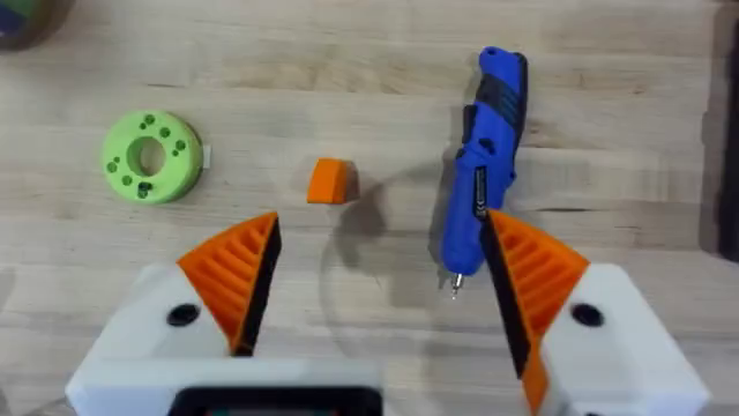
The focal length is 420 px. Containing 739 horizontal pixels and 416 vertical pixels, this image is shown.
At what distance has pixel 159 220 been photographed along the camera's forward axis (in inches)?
16.38

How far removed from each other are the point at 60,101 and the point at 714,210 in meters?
0.64

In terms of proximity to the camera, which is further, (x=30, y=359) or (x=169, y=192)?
(x=30, y=359)

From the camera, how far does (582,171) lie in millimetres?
403

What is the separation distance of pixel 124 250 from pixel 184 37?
0.22 meters

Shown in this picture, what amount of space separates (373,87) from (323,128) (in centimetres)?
6.3

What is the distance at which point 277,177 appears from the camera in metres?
0.41

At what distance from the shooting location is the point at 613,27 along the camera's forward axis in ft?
1.33

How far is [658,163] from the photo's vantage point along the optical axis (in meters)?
0.40

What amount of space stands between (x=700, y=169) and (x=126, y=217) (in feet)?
1.83

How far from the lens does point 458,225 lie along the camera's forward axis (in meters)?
0.37

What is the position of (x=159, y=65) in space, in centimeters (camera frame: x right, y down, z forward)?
(-21.2, -13.5, 41.7)

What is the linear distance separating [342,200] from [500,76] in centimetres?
17.6

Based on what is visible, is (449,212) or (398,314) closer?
(449,212)

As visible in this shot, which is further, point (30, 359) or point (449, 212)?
point (30, 359)

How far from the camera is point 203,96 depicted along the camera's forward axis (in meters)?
0.41

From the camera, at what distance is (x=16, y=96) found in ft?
1.38

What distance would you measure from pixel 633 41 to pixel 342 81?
0.924 ft

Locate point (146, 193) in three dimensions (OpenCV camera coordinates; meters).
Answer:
(-0.216, -0.008, 0.399)

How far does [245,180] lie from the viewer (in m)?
0.41

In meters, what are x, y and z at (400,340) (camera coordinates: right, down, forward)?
(0.024, 0.134, 0.408)
